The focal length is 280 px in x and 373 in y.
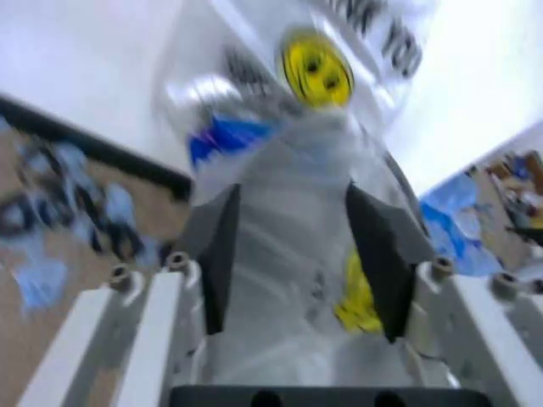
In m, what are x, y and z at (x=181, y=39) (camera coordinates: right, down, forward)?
(-0.106, -0.148, 0.323)

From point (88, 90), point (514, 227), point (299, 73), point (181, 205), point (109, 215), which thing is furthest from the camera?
point (514, 227)

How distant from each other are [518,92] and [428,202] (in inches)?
16.72

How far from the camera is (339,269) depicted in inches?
10.02

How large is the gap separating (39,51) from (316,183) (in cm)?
41.6

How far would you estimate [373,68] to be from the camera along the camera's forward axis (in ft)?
1.192

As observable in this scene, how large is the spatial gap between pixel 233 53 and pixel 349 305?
0.831 ft

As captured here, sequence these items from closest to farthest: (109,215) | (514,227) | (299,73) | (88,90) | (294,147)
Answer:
(294,147) → (299,73) → (88,90) → (109,215) → (514,227)

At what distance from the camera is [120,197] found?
0.521 m

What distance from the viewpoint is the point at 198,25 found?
315 millimetres

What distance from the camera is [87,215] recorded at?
1.574 feet

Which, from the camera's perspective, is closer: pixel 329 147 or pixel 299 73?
pixel 329 147

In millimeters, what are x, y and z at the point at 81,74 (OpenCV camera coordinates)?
(-282, -148, 404)

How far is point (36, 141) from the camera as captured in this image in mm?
466

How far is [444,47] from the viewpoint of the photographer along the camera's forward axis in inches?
16.70

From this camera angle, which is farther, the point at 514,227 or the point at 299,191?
the point at 514,227

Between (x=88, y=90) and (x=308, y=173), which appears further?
(x=88, y=90)

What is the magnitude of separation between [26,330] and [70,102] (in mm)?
263

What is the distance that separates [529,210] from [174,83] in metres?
4.282

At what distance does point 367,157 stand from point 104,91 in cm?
40.6

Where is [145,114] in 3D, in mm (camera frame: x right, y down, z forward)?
(-213, -117, 465)

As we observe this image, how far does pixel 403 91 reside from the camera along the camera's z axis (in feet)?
1.338

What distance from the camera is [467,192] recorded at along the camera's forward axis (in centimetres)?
109.0
